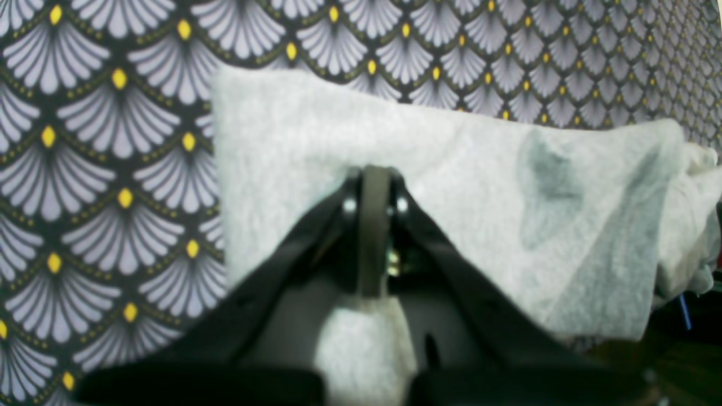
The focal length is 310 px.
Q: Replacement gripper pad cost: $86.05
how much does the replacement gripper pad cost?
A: The replacement gripper pad costs $86.05.
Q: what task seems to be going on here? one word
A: Folding
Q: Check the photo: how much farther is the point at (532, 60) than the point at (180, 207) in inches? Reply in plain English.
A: Depth-wise, the point at (532, 60) exceeds the point at (180, 207) by 3 in.
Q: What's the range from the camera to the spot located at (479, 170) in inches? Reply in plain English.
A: In camera coordinates, the spot located at (479, 170) has a depth of 5 in.
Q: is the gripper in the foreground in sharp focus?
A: No, the dark gripper in the foreground looks blurry.
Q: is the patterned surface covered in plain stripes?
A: No, it has a repeating fan or scallop pattern with yellow accents.
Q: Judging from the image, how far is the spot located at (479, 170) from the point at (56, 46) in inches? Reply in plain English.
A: Between the spot located at (479, 170) and the point at (56, 46), the distance is 6 in.
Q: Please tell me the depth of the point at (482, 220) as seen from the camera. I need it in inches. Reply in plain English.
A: In camera coordinates, the point at (482, 220) has a depth of 5 in.
